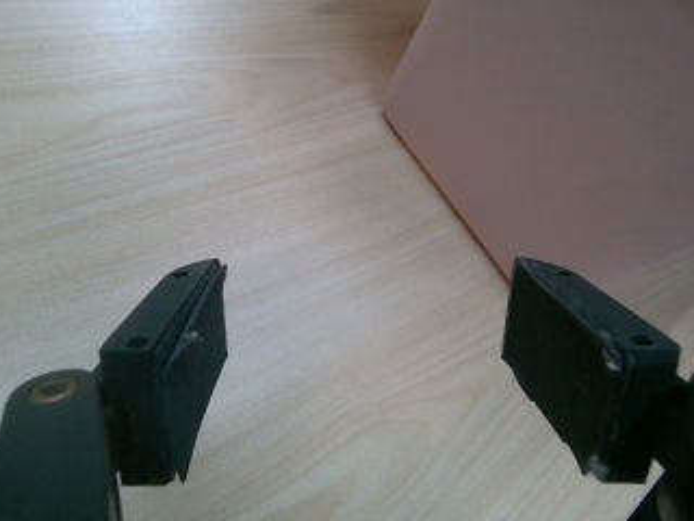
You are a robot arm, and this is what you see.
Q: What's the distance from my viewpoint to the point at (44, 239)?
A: 16.6 cm.
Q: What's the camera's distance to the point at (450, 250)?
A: 23.8 cm.
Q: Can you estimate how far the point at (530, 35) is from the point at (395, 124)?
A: 8.5 cm.
